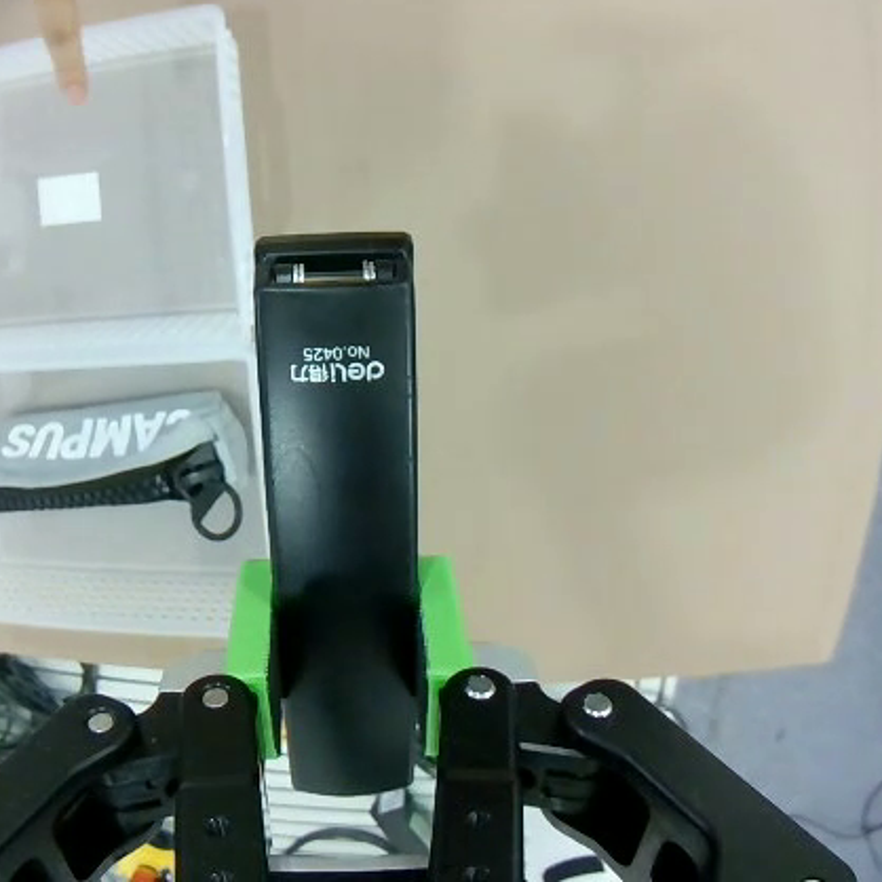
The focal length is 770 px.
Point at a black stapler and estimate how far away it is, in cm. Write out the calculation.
Pixel: (336, 526)
Opposite edges: (268, 517), (415, 512)
Size in pixels = √((415 - 268)² + (517 - 512)²) = 147 px
True size ≈ 2.4 cm
Distance from the camera = focal length · true size / size in pixels = 770 · 2.4 / 147 = 12.6 cm
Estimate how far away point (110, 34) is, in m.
0.431
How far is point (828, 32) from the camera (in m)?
0.431
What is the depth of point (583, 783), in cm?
9.5
